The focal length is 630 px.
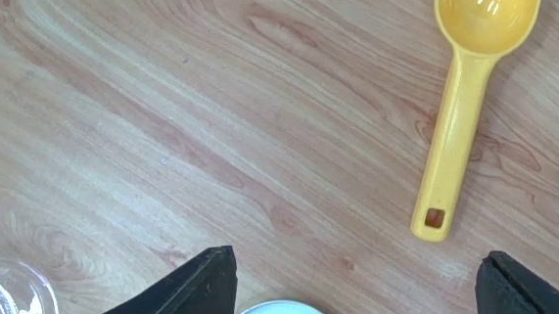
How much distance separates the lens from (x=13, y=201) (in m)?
0.425

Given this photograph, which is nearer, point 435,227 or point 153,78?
point 435,227

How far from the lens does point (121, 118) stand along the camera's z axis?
41.8 centimetres

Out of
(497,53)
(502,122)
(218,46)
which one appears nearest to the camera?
(497,53)

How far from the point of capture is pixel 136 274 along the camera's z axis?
0.411 meters

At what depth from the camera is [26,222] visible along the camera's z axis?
1.387 ft

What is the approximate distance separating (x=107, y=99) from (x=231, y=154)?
8.7cm

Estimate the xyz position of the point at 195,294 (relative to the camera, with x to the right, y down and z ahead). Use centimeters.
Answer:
(-1.5, 2.5, 11.5)

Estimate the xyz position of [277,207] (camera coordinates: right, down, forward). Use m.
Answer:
(0.000, 0.032, 0.401)

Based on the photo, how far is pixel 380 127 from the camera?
0.395 meters

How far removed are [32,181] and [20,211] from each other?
0.069ft

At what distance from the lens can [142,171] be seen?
1.360 ft

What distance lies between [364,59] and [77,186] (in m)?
0.200

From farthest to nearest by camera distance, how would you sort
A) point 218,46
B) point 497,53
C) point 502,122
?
point 218,46 → point 502,122 → point 497,53

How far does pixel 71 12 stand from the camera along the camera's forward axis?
0.427m

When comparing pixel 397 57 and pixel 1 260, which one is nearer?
pixel 397 57

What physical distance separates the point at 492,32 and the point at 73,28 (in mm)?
263

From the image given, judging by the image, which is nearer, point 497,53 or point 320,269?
point 497,53

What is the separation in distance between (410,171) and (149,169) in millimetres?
166

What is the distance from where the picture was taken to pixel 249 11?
41.1cm

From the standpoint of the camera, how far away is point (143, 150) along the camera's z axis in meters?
0.415

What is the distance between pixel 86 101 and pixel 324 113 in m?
0.152

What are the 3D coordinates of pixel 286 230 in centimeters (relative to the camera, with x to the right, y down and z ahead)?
(0.5, 4.7, 40.0)
